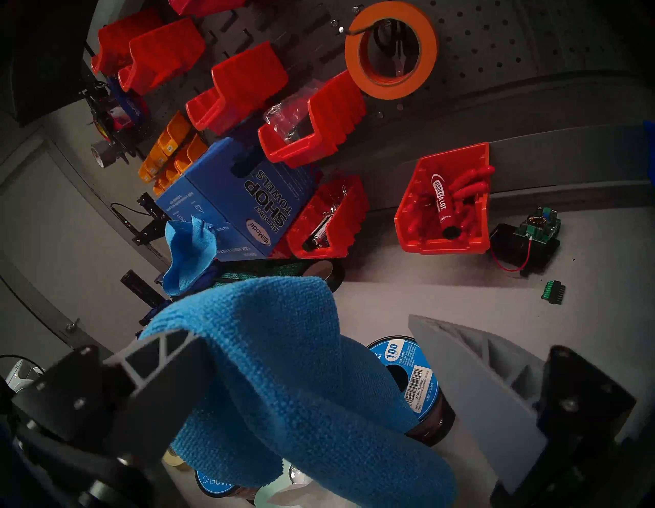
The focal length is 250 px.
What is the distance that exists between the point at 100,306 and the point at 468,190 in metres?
2.660

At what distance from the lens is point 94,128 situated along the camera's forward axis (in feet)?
3.832

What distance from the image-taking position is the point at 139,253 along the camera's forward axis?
214.6 centimetres

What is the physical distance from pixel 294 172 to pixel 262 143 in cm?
13.4

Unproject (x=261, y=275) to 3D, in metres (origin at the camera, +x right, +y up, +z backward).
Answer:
(-0.177, -0.069, -0.712)

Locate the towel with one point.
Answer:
(301, 372)

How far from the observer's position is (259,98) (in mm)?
356

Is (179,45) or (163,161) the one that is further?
(163,161)

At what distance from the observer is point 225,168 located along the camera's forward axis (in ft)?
1.205

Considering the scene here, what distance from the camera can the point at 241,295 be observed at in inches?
3.42

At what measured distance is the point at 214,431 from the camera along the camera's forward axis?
0.094m

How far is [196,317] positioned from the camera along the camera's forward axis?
82mm

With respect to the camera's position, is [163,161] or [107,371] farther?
[163,161]

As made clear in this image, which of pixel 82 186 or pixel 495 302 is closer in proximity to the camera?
pixel 495 302

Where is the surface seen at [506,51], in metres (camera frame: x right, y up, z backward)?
(0.227, 0.247, -0.238)

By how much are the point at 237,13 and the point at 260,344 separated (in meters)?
0.527

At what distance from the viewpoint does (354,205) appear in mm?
449

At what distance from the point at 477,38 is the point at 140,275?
106.58 inches
